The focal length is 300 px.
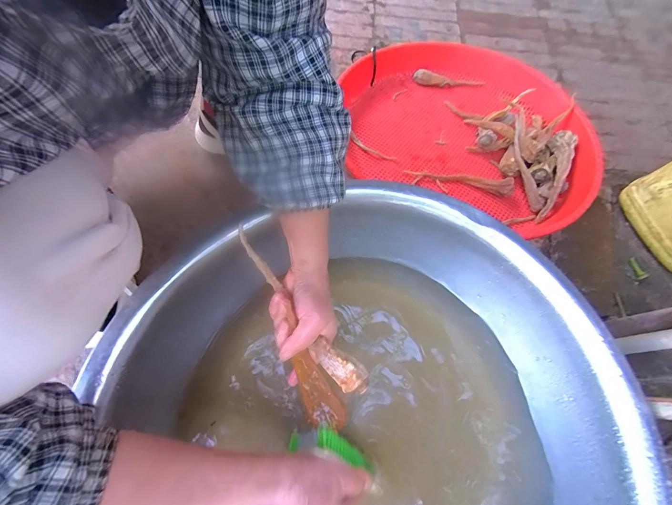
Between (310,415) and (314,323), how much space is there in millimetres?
124

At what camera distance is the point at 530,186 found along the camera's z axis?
547mm

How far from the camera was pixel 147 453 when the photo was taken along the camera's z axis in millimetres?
226

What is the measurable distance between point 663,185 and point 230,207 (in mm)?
721

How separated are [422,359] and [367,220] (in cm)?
20.5

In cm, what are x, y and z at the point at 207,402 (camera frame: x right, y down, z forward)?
(-16.1, 18.8, 38.1)

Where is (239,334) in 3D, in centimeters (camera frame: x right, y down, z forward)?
(-13.3, 11.3, 42.0)

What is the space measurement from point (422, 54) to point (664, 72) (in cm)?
64.3

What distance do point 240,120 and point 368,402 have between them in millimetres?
373

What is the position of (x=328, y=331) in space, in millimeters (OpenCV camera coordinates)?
(-9, 86, 334)

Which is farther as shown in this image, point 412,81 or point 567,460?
point 412,81

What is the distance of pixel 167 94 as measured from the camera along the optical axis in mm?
288

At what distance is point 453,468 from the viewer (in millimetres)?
368

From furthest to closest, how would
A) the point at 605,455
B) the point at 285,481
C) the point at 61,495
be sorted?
the point at 605,455
the point at 285,481
the point at 61,495

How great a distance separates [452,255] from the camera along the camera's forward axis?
0.422 meters

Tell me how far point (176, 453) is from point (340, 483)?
0.527ft

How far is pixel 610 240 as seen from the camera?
21.77 inches

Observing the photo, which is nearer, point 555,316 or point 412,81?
point 555,316

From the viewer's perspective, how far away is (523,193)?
0.563 metres

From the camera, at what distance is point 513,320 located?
1.345 ft

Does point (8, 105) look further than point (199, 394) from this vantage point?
No

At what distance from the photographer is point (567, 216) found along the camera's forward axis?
19.36 inches

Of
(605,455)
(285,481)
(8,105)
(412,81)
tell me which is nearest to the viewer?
(8,105)
